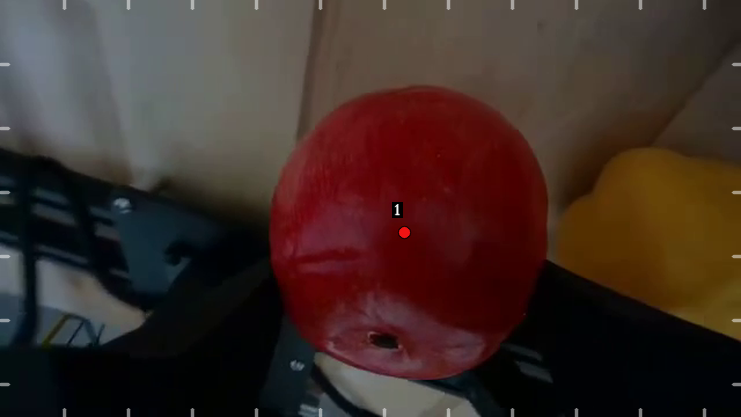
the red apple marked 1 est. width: 6.6 cm
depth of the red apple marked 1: 7.8 cm
